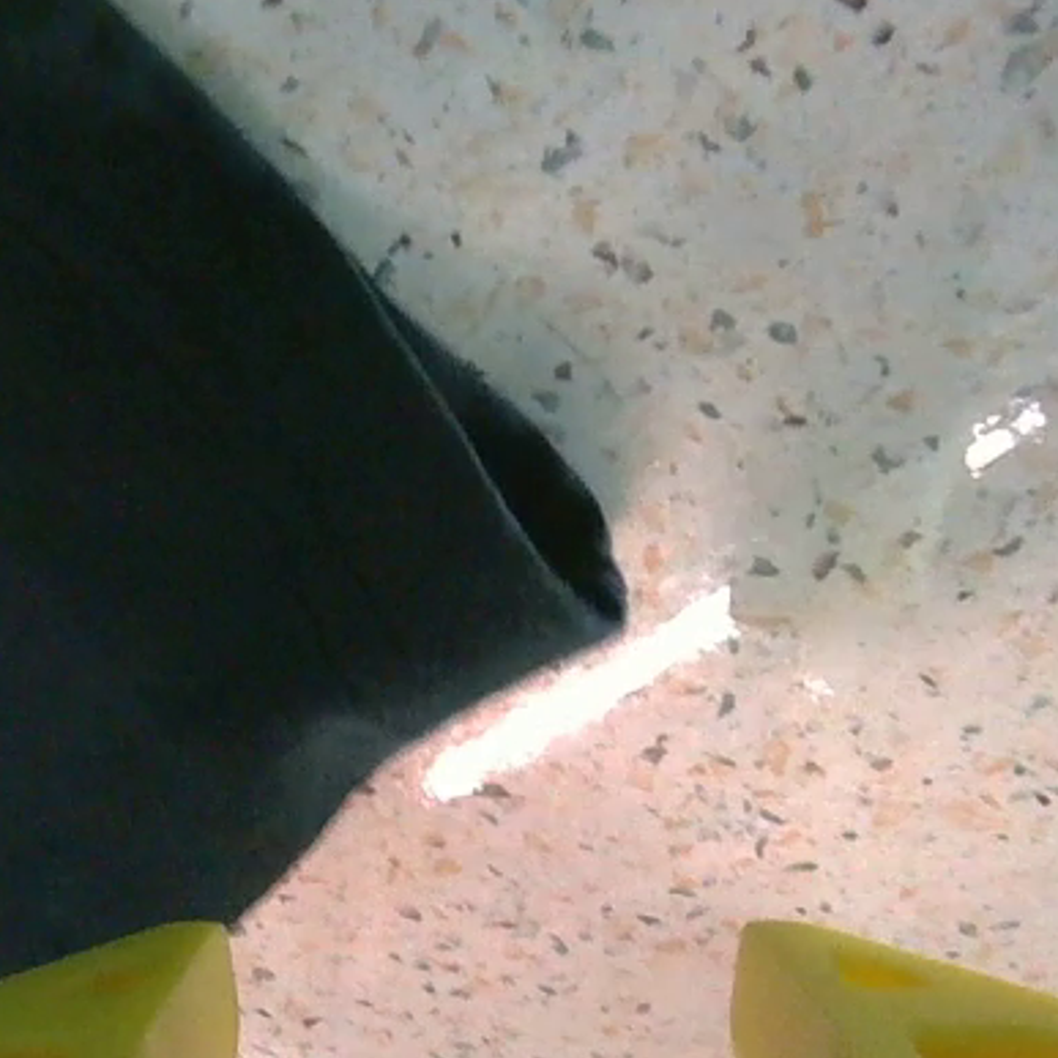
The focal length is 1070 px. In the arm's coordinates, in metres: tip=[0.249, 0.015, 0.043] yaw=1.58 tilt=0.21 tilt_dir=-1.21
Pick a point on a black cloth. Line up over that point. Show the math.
Black cloth: at (45, 523)
Spot straight below the gripper: (538, 728)
Offset right in the picture ~ -0.055 m
Offset up in the picture ~ 0.024 m
Picture right, in the arm's axes = (cos(yaw), sin(yaw)) = (cos(1.58), sin(1.58)) = (-0.009, 1.000)
Picture up, in the arm's axes = (-sin(yaw), cos(yaw)) = (-1.000, -0.009)
Move = offset right * picture right + offset up * picture up = -0.055 * (-0.009, 1.000) + 0.024 * (-1.000, -0.009) = (-0.024, -0.055) m
Goal = tip + move = (0.249, 0.015) + (-0.024, -0.055) = (0.225, -0.040) m
Length of the move = sqrt((-0.024)**2 + (-0.055)**2) = 0.060 m
Lined up before moving (within 0.02 m)? 0.060 >= 0.02, so no
